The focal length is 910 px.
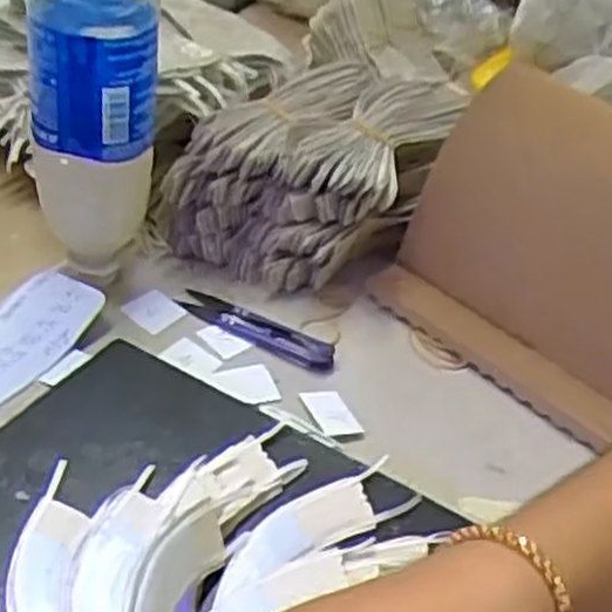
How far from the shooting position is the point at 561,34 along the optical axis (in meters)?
0.771

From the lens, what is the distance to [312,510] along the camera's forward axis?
1.321ft

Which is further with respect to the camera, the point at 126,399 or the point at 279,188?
the point at 279,188

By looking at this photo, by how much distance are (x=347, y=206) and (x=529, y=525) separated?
0.293m

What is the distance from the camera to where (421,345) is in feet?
1.796

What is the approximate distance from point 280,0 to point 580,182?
0.501 metres

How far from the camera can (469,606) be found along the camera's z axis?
237mm

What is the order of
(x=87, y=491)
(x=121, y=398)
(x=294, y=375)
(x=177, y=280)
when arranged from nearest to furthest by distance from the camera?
(x=87, y=491) < (x=121, y=398) < (x=294, y=375) < (x=177, y=280)

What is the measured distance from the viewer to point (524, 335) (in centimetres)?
54.1

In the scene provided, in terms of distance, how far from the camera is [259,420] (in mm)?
453

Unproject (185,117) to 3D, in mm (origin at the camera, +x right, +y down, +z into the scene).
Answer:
(-76, -118, 582)

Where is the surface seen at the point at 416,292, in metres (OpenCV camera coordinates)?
(0.067, -0.008, 0.566)

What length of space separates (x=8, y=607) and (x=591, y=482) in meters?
0.218

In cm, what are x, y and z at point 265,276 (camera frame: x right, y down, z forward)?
(-2.5, -1.8, 55.6)

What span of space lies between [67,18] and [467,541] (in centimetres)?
31.9

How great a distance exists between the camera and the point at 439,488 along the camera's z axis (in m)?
0.462

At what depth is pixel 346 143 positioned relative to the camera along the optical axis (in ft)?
1.820

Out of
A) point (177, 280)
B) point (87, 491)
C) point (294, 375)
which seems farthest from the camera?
point (177, 280)

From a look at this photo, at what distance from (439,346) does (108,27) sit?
0.836 feet

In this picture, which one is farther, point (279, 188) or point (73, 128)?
point (279, 188)

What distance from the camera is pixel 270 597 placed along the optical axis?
0.356 m

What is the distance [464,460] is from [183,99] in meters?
0.268

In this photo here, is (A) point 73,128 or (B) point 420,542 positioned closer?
(B) point 420,542
